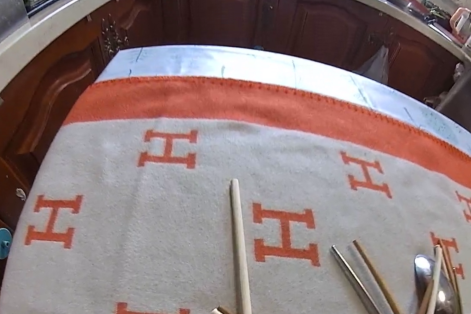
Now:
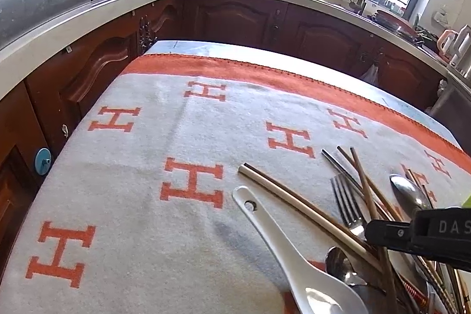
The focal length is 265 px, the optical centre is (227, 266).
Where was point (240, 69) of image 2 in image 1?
[219, 93]
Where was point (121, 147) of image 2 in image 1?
[62, 280]
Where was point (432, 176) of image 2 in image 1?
[463, 235]
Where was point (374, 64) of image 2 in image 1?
[384, 45]
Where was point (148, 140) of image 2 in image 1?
[92, 267]
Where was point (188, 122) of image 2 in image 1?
[141, 224]
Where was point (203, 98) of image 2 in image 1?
[164, 166]
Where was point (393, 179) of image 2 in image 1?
[417, 266]
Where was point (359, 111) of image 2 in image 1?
[381, 144]
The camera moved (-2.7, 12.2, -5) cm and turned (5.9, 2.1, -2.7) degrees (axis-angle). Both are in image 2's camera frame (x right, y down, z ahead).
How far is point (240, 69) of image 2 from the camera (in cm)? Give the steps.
Match in image 1: (219, 93)
Lens distortion: too large to triangulate
Depth ≈ 29.0 cm
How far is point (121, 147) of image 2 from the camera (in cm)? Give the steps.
Match in image 1: (62, 280)
Lens distortion: too large to triangulate
Depth ≈ 19.8 cm
